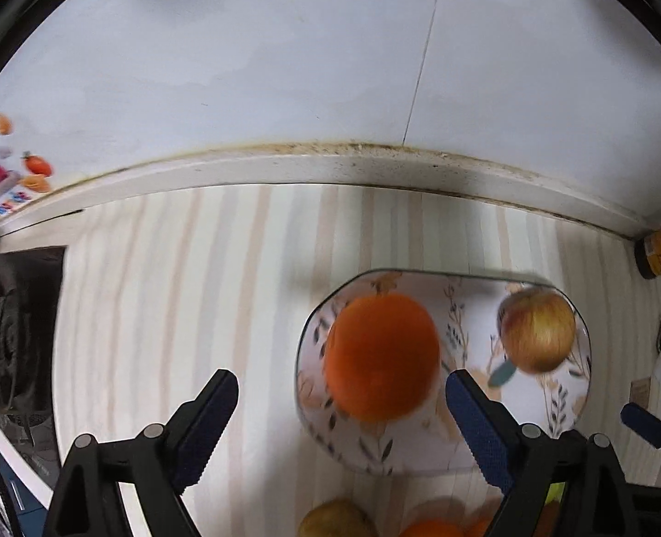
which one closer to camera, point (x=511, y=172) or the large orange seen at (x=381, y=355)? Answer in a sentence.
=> From the camera's viewpoint, the closer of point (x=511, y=172) and the large orange seen at (x=381, y=355) is the large orange seen at (x=381, y=355).
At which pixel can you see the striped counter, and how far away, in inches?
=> (x=177, y=302), 10 inches
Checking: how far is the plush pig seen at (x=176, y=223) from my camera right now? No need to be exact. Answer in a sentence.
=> This image doesn't seem to have a plush pig in it.
